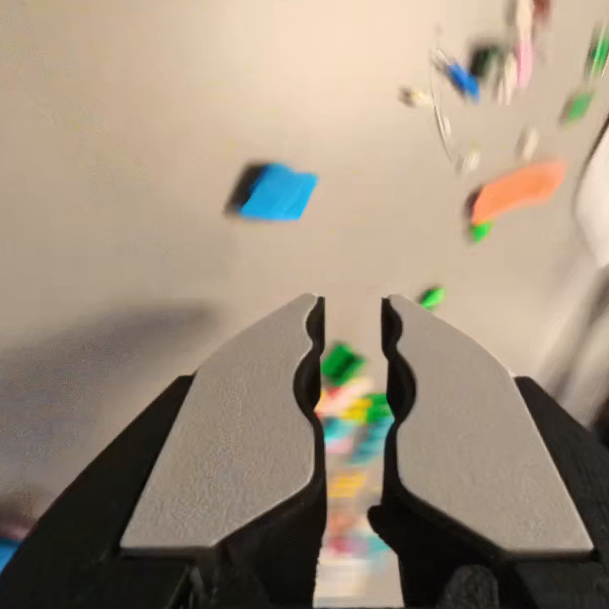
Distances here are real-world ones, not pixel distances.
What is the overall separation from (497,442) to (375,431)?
0.523 ft

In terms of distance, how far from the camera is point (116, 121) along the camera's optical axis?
120mm

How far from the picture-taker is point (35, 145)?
0.367 feet

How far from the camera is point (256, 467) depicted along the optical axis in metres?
0.07

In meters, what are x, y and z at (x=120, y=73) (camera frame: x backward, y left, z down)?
(-0.117, 0.042, -0.054)

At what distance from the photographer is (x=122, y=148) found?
123mm

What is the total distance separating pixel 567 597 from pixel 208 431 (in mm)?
61

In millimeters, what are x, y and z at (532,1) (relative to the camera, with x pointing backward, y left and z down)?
(-193, -99, -129)

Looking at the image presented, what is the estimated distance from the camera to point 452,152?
0.663 ft

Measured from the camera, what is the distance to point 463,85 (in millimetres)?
185

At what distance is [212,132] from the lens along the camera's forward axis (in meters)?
0.14

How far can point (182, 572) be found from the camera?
0.06 metres

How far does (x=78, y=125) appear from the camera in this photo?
4.54 inches

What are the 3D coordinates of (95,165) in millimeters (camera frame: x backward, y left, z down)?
(-121, 50, -33)
